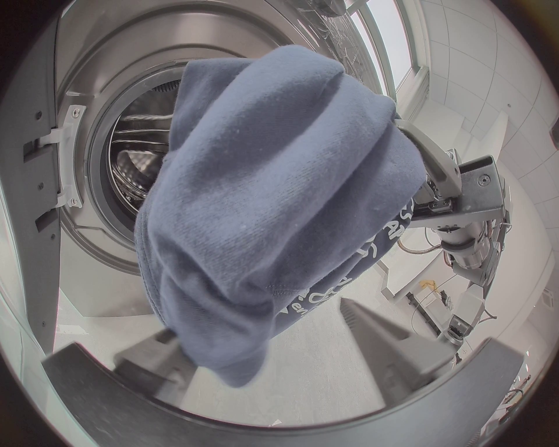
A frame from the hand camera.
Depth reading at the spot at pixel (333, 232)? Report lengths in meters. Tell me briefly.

0.07 m, roughly.

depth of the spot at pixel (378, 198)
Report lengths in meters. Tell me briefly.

Maybe 0.07 m.

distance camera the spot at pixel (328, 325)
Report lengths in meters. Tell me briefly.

Looks like 0.70 m.

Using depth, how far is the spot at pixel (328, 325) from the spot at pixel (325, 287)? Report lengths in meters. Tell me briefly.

Around 0.81 m.

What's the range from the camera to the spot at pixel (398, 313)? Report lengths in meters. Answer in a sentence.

It's roughly 1.27 m from the lens.

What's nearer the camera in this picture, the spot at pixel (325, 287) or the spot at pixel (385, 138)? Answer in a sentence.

It looks like the spot at pixel (385, 138) is nearer.

